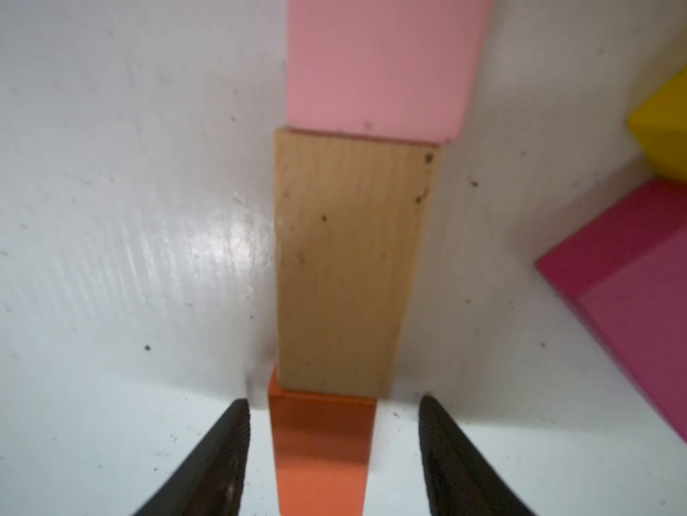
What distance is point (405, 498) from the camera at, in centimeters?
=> 11.6 centimeters
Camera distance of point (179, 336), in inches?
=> 3.4 inches
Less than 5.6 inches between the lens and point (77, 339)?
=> Yes
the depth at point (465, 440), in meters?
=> 0.079 meters
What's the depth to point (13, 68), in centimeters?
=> 5.7 centimeters
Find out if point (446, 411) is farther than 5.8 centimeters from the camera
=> Yes
